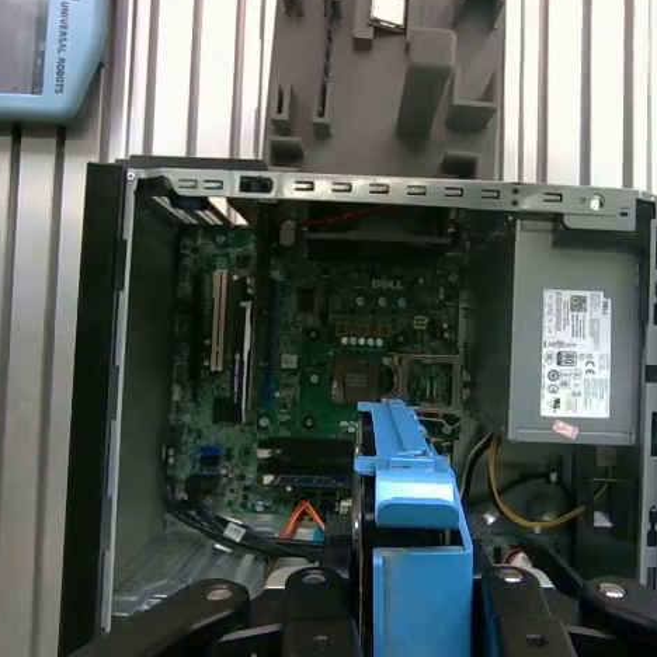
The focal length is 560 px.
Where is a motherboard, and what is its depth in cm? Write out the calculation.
Position in the image: (292, 337)
Endpoints: (174, 366), (469, 384)
Span in the image = sqrt((469 - 174)^2 + (384 - 366)^2) = 296 px
True span: about 25.1 cm
Distance from the camera = focal length * true span / span in the image = 560 * 25.1 / 296 = 47.5 cm
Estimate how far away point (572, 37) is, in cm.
51.4
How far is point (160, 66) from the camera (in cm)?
50.7
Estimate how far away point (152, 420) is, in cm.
42.0
